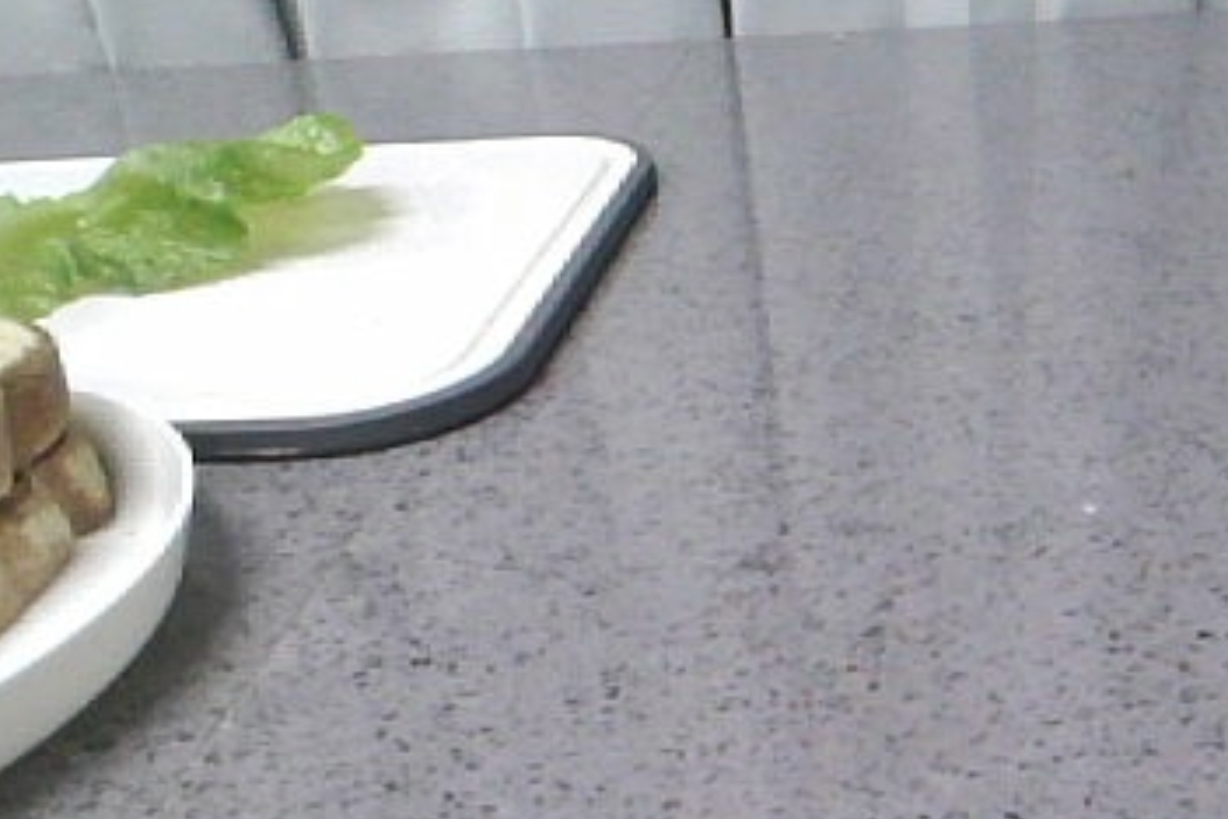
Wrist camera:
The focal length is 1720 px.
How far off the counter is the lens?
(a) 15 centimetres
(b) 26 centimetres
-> (a)
